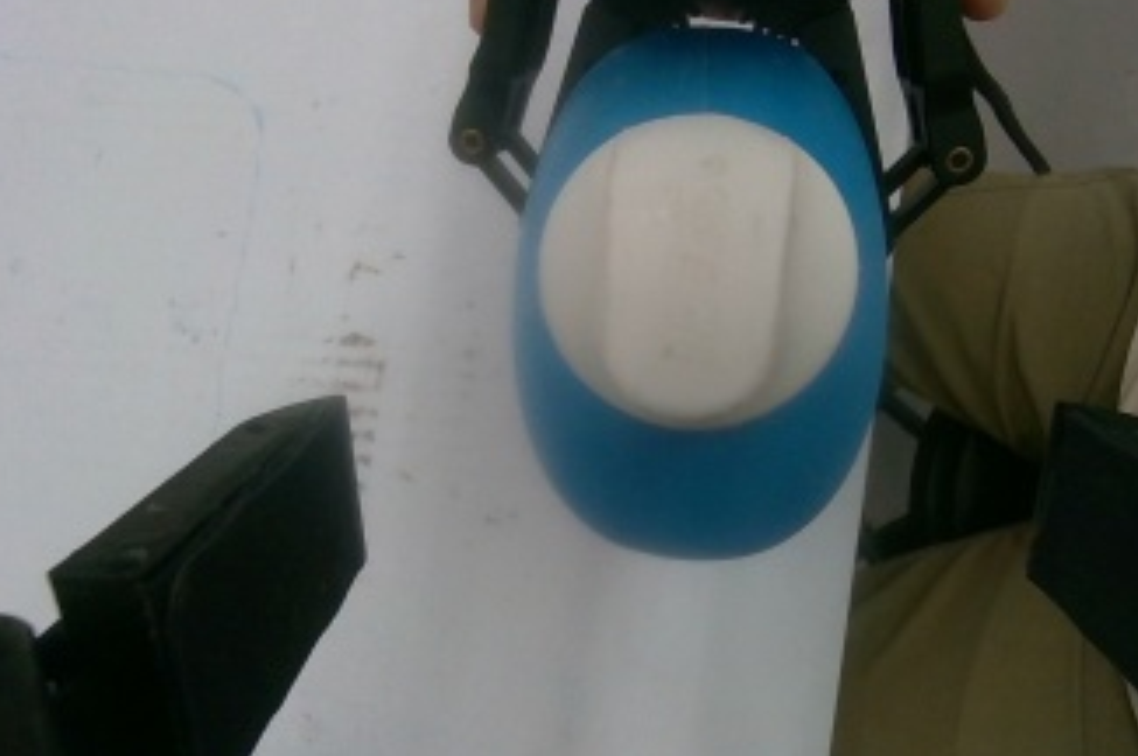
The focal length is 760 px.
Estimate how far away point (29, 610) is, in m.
0.358
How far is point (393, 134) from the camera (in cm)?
36.3
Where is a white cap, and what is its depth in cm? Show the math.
Location: (702, 250)
Endpoints: (698, 117), (698, 425)
Size in pixels = 425 - 117 = 308 px
True size ≈ 3.3 cm
Distance = focal length × true size / size in pixels = 760 × 3.3 / 308 = 8.1 cm
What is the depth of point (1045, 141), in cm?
104.1
